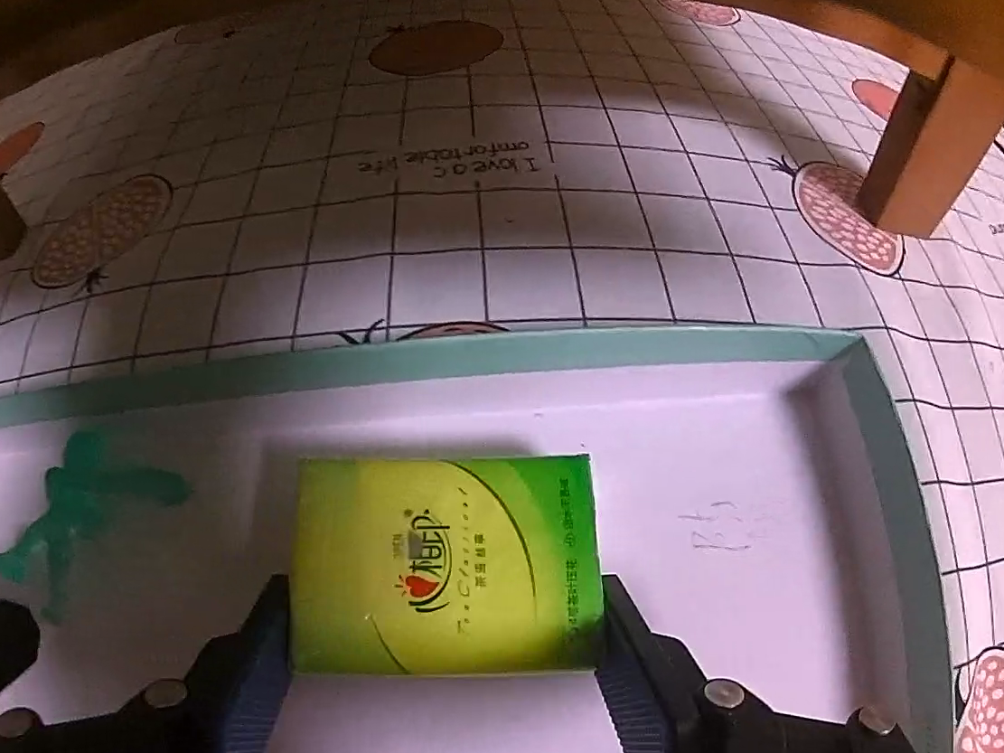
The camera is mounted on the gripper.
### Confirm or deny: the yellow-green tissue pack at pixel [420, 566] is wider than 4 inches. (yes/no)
No

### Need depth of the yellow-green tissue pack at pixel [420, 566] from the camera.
11 centimeters

